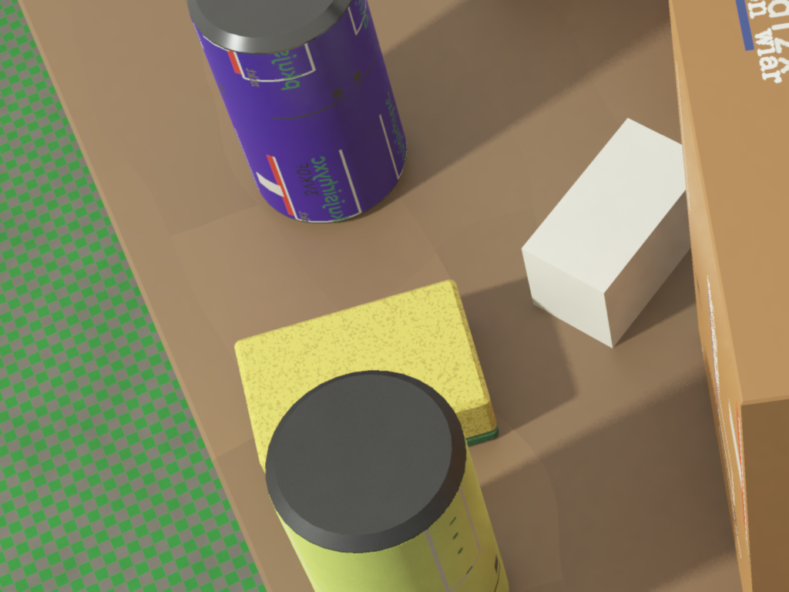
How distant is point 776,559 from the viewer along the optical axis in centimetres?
65.2

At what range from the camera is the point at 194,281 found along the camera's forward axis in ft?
2.851

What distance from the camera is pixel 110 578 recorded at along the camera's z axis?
5.880 feet

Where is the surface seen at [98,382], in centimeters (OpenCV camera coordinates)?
(-26.9, 7.9, 190.0)

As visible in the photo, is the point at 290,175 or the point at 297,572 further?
the point at 290,175

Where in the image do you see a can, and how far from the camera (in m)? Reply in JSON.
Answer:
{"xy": [381, 489], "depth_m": 0.664}

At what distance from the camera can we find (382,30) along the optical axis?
3.028ft

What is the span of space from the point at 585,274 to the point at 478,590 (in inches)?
5.42

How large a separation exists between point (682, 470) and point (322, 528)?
18.1cm

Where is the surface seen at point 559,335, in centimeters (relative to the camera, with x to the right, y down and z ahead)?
(6.5, 1.6, 82.6)

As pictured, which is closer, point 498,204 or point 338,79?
point 338,79

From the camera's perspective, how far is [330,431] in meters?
0.679

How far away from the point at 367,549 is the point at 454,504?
32 mm

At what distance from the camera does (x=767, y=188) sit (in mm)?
603

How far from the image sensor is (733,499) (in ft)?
2.336

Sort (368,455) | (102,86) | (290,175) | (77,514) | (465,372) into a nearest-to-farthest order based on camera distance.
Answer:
(368,455) < (465,372) < (290,175) < (102,86) < (77,514)

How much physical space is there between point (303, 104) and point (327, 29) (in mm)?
37

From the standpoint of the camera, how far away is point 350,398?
2.244 feet
